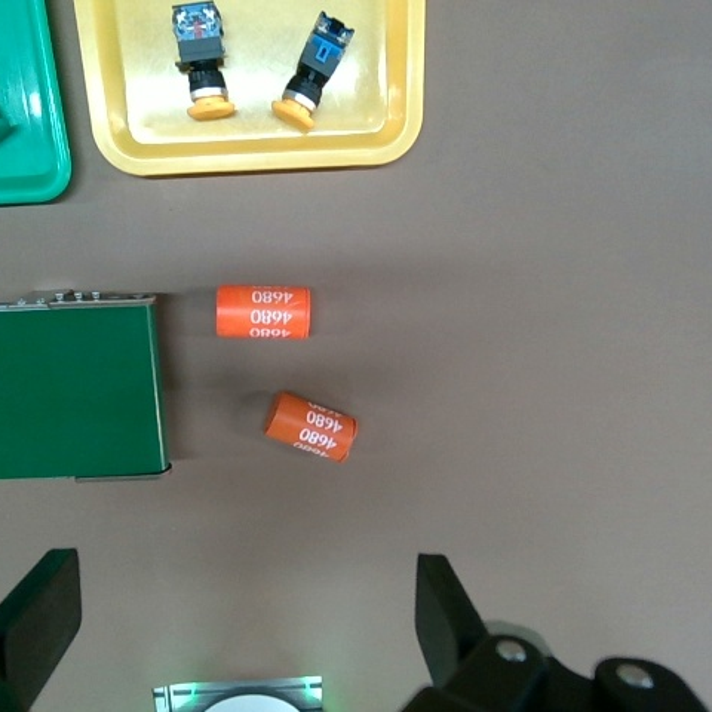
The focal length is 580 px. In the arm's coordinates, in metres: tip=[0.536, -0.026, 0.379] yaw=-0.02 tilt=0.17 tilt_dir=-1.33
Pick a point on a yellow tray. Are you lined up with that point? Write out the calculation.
Yellow tray: pixel (368, 117)
Where the gripper would land: (256, 318)
Gap right in the picture ≈ 0.100 m
Gap up in the picture ≈ 0.164 m
Picture right, in the arm's axes = (cos(yaw), sin(yaw)) = (cos(-0.02), sin(-0.02)) = (1.000, -0.020)
Picture up, in the arm's axes = (-sin(yaw), cos(yaw)) = (0.020, 1.000)
Move = gap right × picture right + gap up × picture up = 0.100 × (1.000, -0.020) + 0.164 × (0.020, 1.000) = (0.103, 0.162) m
Goal = tip + move = (0.536, -0.026) + (0.103, 0.162) = (0.639, 0.136) m
Length of the move = √(0.103² + 0.162²) = 0.192 m
Lined up (within 0.02 m)? 0.192 ≥ 0.02, so no
